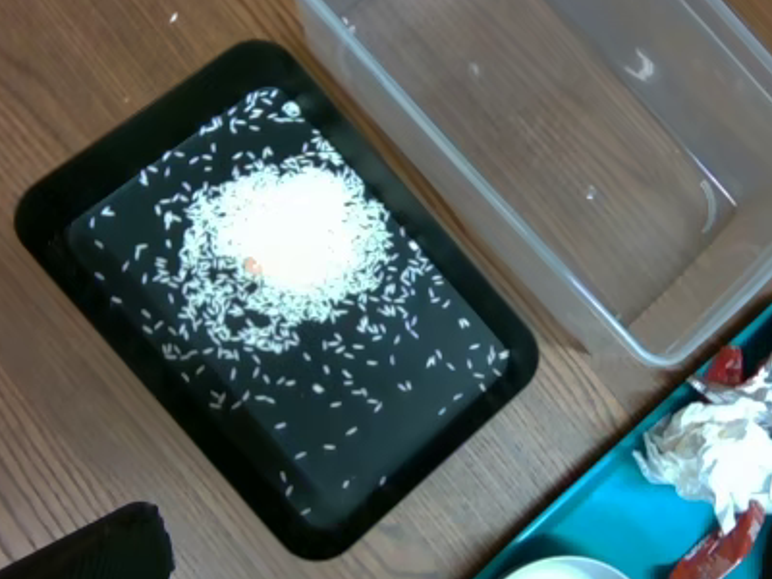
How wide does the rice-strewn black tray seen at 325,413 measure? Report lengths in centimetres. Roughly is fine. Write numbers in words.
twenty-eight centimetres
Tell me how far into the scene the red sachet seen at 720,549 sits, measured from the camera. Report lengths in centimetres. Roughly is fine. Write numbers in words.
forty centimetres
